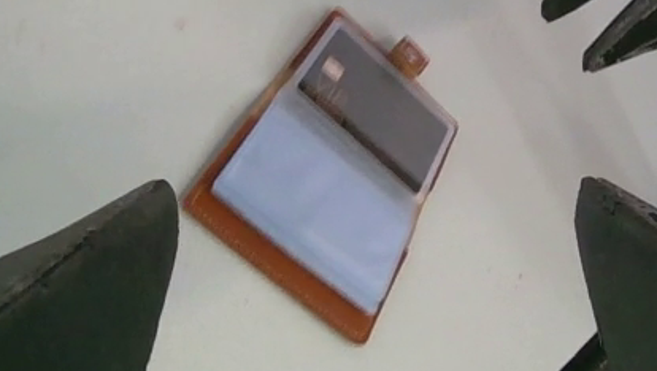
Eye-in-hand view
### Need to know if point (127, 298) is further from the camera than point (434, 214).
no

### Tell me how far into the scene point (146, 80) sits, measured from the camera.
Its depth is about 30.6 cm.

### ok so point (365, 51) and point (254, 263), which one is further away from the camera in this shot
I think point (365, 51).

### What's the distance from my viewpoint to point (254, 289)?
About 30.1 cm.

### I'd like the distance from the camera to point (289, 235).
It's about 30.7 cm away.

